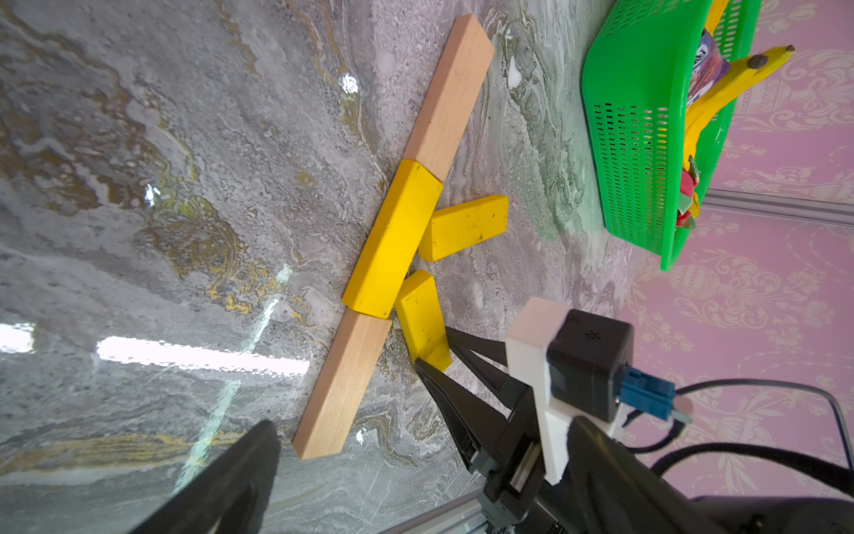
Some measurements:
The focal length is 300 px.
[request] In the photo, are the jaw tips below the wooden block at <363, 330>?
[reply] yes
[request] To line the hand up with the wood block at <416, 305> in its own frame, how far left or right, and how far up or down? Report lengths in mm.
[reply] 5 mm left; 32 mm down
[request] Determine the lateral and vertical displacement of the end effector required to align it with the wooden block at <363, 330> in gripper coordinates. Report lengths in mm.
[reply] 37 mm left; 31 mm down
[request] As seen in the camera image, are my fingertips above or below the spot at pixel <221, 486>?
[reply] above
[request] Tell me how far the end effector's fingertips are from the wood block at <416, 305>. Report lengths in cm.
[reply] 11.8 cm
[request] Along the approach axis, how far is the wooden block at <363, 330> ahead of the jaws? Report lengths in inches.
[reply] 3.3 in
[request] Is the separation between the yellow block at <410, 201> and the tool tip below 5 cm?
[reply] no
